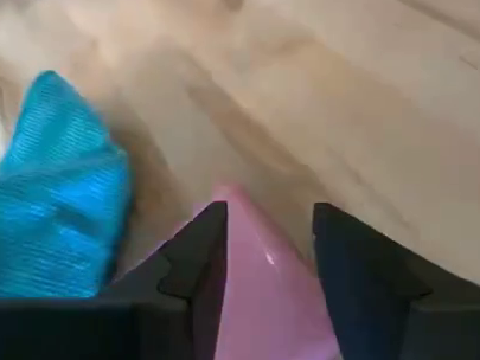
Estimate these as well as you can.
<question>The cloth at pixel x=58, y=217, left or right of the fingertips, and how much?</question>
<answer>Close to 9.5 cm left.</answer>
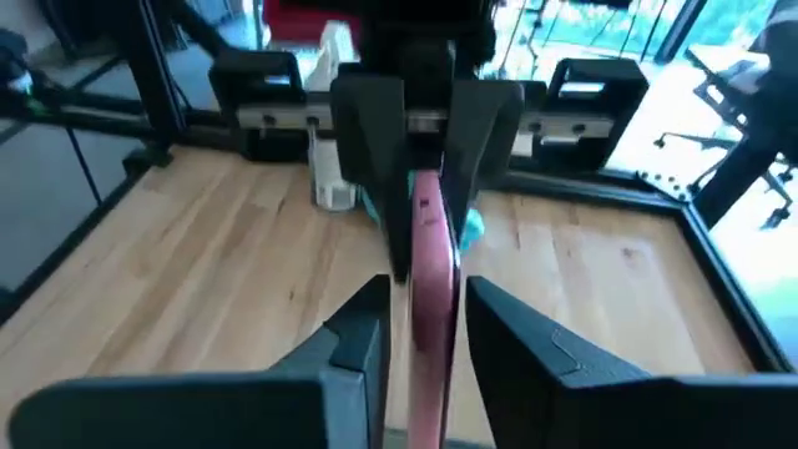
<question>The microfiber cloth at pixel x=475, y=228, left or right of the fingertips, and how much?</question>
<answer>Close to 7.9 cm right.</answer>
